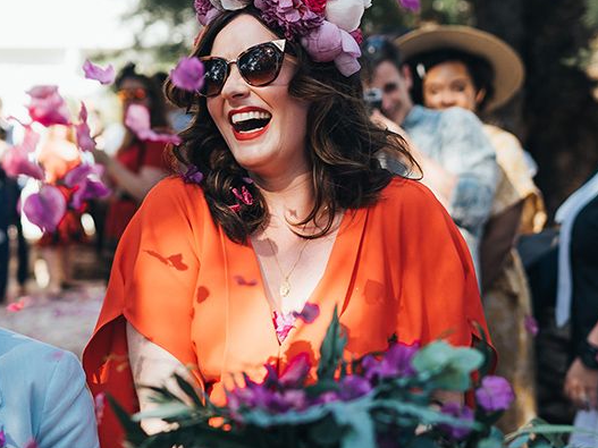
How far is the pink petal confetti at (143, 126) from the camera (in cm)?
207.0
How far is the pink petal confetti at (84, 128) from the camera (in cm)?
189.7
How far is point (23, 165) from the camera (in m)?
1.828
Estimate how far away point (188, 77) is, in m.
2.016
